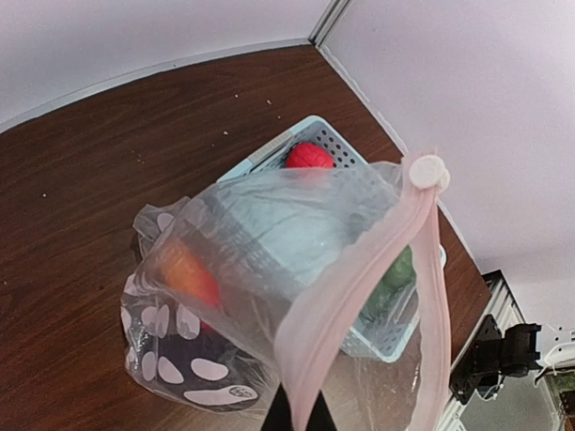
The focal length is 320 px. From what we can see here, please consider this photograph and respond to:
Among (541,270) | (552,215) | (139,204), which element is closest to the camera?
(139,204)

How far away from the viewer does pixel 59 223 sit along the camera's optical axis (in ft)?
1.063

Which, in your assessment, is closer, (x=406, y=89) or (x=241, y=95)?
(x=241, y=95)

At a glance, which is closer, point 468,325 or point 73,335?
point 73,335

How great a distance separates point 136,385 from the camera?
0.292 metres

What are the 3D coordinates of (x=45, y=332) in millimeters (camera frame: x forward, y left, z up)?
(271, 277, -131)

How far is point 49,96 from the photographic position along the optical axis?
1.206 feet

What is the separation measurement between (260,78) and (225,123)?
0.451 feet

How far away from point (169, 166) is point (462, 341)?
581 mm

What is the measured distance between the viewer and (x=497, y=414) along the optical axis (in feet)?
1.505

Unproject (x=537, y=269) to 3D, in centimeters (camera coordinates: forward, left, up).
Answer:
(52.7, -54.0, -11.2)

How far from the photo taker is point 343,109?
0.602 meters

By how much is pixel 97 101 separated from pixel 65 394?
1.321ft

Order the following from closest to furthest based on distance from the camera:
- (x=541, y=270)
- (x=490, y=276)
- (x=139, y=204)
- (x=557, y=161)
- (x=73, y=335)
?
(x=73, y=335) < (x=139, y=204) < (x=557, y=161) < (x=541, y=270) < (x=490, y=276)

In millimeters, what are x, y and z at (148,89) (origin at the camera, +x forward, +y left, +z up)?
(447, 222, 202)

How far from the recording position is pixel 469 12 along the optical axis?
1.398 feet

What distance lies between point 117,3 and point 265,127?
0.304m

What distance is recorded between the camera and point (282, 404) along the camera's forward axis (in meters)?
0.071

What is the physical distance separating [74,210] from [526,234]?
0.782m

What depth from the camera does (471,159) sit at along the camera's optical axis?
55.4cm

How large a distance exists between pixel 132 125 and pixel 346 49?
496 millimetres

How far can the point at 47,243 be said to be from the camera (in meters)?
0.308

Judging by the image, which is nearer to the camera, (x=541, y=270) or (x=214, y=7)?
(x=214, y=7)
